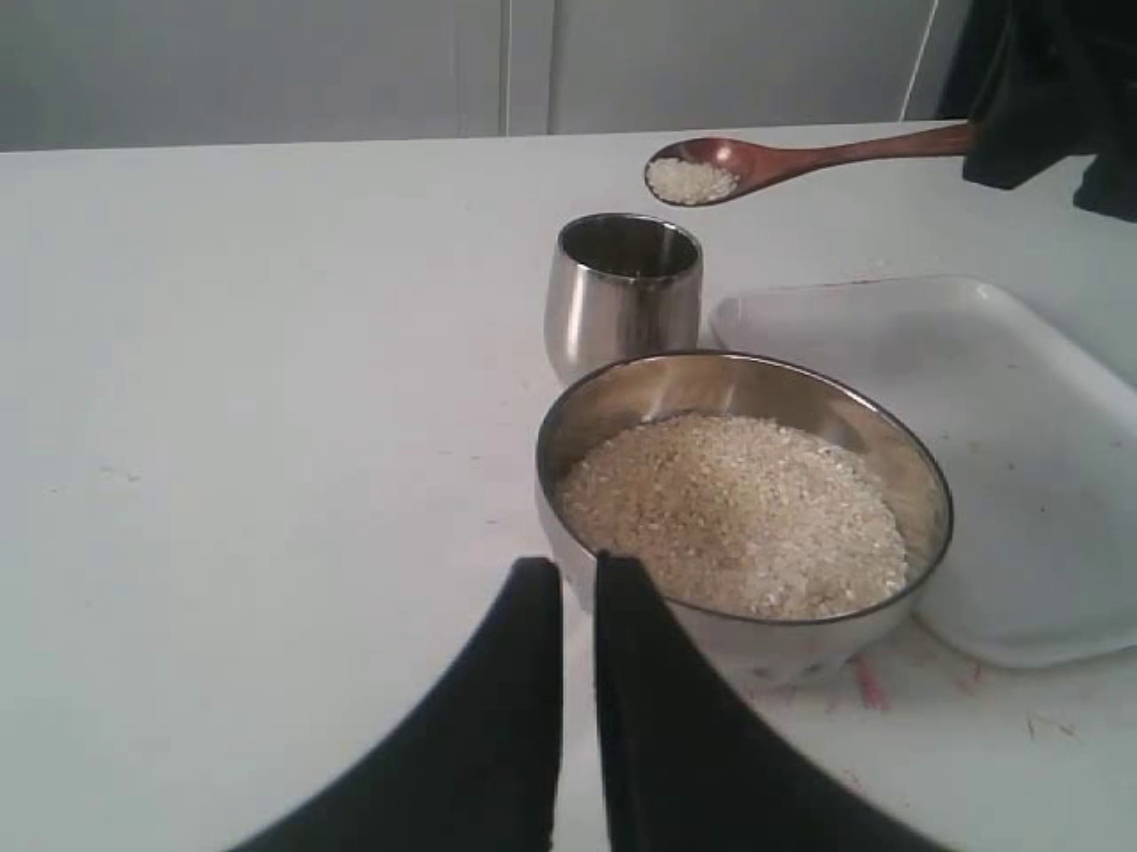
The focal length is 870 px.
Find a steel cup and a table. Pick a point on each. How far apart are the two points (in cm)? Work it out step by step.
Steel cup: at (628, 302), depth ≈ 43.4 cm
Table: at (265, 355), depth ≈ 51.3 cm
Gap in the image plane ≈ 20.8 cm
Depth gap = 51.3 - 43.4 = 7.9 cm
Straight-line distance = √(gap in the image plane² + depth gap²) = √(20.8² + 7.9²) = 22.2 cm
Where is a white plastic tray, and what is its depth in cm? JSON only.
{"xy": [1049, 446], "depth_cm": 48.2}
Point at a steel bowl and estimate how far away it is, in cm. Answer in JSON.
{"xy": [745, 380], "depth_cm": 41.9}
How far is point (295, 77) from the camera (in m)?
0.941
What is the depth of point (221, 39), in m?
0.900
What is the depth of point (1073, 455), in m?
0.478
